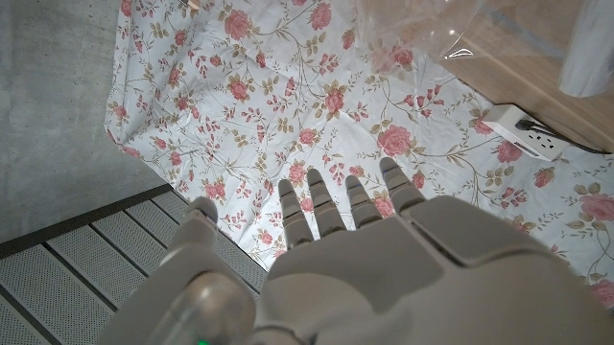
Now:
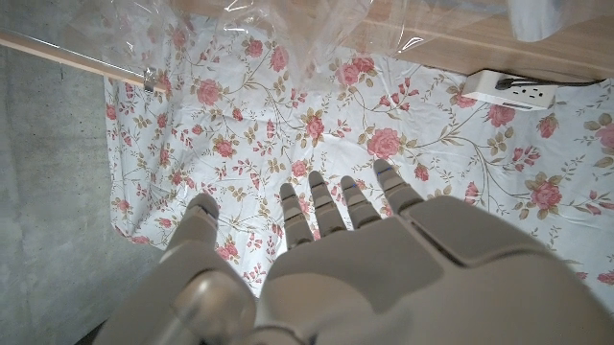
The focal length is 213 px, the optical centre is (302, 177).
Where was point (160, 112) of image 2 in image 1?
[181, 28]
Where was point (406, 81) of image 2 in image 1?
[436, 88]
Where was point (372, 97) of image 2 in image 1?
[399, 91]
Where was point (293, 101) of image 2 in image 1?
[321, 66]
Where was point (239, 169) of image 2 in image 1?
[247, 116]
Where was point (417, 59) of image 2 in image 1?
[455, 71]
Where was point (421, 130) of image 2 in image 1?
[433, 141]
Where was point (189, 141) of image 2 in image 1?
[204, 69]
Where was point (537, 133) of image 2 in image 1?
[532, 180]
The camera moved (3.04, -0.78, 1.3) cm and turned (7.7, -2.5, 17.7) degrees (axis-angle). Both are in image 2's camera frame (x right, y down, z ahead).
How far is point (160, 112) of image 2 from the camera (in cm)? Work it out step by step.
Same point in image 1: (181, 28)
Lens distortion: small, but non-square pixels can throw off triangulation
Depth ~ 82.3 cm
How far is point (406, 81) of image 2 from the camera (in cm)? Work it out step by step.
Same point in image 1: (436, 88)
Lens distortion: small, but non-square pixels can throw off triangulation
Depth ~ 55.5 cm
